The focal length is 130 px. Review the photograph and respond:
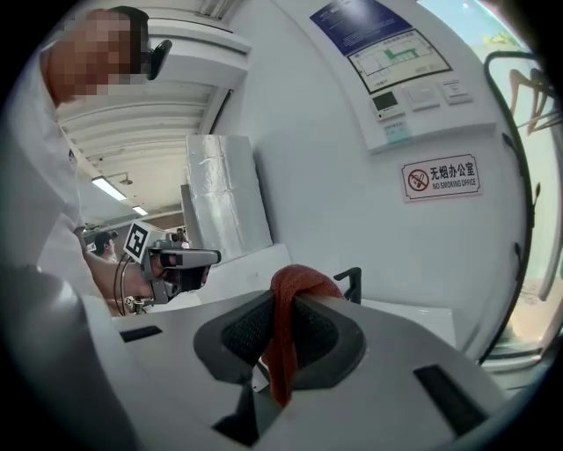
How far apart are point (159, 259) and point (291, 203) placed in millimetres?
579

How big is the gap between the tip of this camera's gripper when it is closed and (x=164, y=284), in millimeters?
230

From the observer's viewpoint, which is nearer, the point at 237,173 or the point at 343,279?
the point at 343,279

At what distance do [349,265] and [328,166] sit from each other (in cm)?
40.8

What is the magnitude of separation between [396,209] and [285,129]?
607 mm

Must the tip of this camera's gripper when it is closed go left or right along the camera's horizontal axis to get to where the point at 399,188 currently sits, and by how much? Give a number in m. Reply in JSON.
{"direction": "right", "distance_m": 0.372}

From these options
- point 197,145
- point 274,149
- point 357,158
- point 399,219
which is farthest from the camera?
point 274,149

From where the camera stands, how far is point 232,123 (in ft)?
3.14

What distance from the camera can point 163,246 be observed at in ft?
0.66

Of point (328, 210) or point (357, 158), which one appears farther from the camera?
point (328, 210)

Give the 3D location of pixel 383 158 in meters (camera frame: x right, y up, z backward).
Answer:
(0.327, 0.220, -0.341)

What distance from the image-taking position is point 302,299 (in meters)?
0.09

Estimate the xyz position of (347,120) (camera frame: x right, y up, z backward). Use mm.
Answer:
(236, 390, -384)

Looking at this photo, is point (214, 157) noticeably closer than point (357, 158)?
No

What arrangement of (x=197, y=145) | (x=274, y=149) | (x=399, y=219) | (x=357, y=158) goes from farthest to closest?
1. (x=274, y=149)
2. (x=197, y=145)
3. (x=357, y=158)
4. (x=399, y=219)

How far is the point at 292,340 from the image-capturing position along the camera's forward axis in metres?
0.09

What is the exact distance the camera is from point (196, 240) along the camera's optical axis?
2.889ft

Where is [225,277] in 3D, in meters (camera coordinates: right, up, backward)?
(-0.241, -0.214, -0.521)

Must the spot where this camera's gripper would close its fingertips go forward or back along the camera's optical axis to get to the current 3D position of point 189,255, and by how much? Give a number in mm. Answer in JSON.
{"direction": "forward", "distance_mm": 93}

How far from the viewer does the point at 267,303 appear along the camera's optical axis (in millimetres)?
88

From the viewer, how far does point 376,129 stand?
29.6 centimetres

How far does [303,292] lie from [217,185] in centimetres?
63.8

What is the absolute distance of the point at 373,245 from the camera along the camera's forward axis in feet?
1.39

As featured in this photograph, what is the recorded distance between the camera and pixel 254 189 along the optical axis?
706mm

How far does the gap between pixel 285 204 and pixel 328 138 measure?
37.5cm

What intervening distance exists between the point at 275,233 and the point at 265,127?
0.65 metres

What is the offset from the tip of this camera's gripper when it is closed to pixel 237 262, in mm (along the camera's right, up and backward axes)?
(-196, -106, -461)
